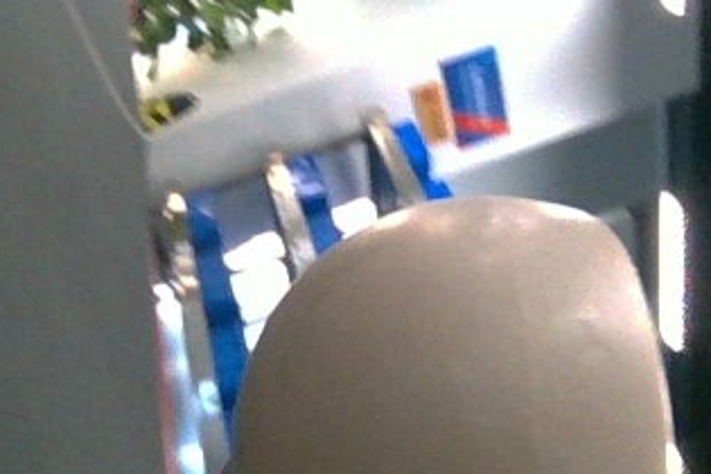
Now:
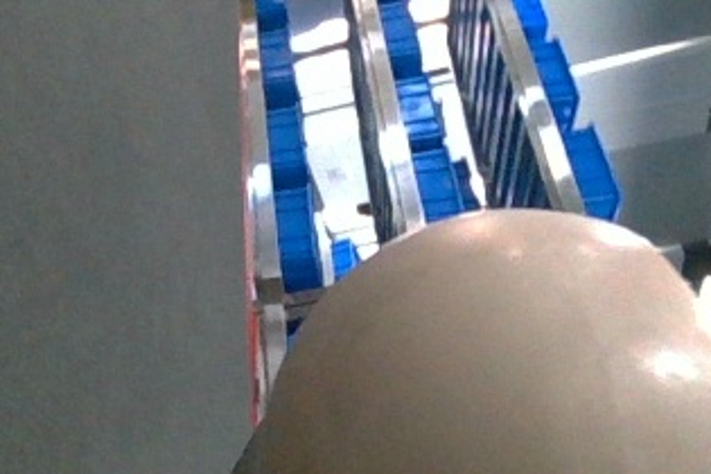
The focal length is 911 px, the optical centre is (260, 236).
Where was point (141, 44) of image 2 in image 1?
[45, 374]
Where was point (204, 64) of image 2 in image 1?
[113, 364]
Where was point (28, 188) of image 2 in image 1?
out of view
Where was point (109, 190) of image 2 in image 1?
out of view
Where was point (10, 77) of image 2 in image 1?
out of view
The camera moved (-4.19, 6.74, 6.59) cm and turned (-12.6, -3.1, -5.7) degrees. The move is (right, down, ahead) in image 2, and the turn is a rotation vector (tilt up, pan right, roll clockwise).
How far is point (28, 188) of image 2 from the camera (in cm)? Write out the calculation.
Same point in image 1: out of view, so can't triangulate
Estimated depth ≈ 37.4 cm
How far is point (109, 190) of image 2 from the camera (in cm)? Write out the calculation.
Same point in image 1: out of view, so can't triangulate
Estimated depth ≈ 47.6 cm
